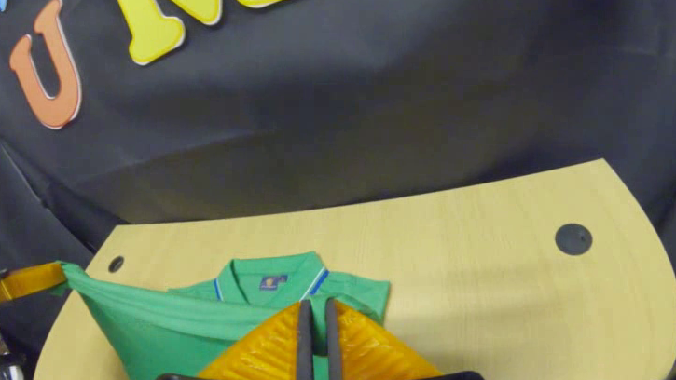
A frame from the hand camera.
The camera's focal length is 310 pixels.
[INFO] estimated depth of the shirt at (x=156, y=335): 0.161 m
[INFO] estimated depth of the collar at (x=272, y=275): 0.400 m
[INFO] estimated depth of the table at (x=511, y=296): 0.273 m
[INFO] estimated depth of pixel (x=488, y=88): 0.314 m
[INFO] estimated depth of pixel (x=479, y=15): 0.250 m
[INFO] estimated depth of pixel (x=171, y=300): 0.173 m
